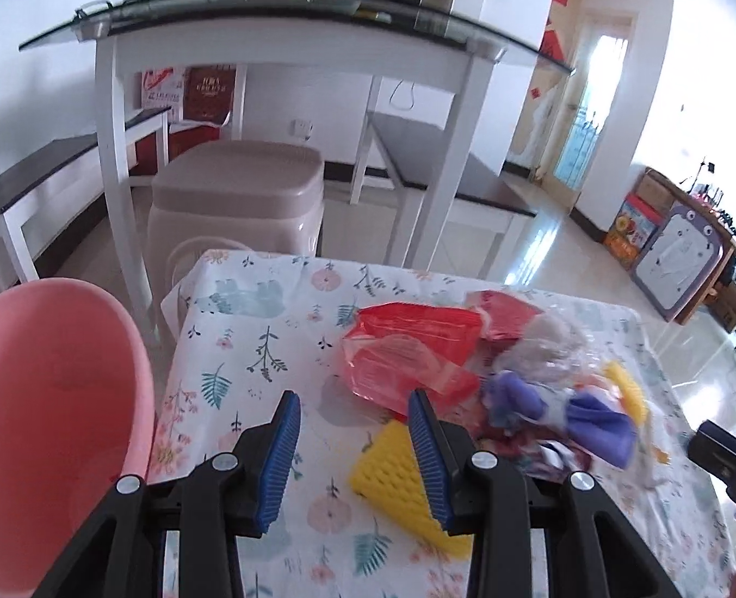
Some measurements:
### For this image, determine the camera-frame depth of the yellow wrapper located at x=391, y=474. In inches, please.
6.1 inches

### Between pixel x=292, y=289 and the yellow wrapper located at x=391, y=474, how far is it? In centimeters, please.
16.0 centimeters

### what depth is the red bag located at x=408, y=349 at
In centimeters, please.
20.4 centimeters

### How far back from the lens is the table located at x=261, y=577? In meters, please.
0.111 meters

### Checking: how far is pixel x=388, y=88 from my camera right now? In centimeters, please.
132.2 centimeters

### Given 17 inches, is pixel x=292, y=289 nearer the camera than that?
yes

